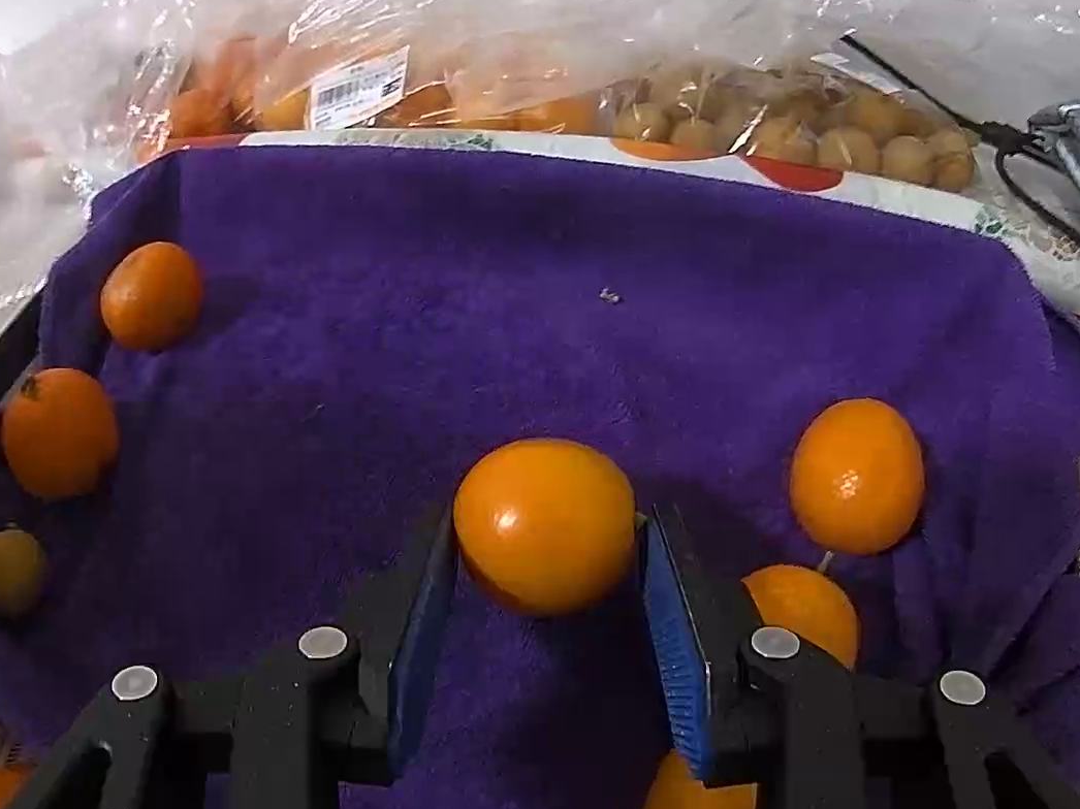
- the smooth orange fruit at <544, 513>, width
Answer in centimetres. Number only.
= 3.2
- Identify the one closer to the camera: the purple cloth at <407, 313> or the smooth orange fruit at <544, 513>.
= smooth orange fruit
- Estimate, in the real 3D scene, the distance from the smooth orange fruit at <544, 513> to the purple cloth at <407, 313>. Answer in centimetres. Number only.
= 11.0
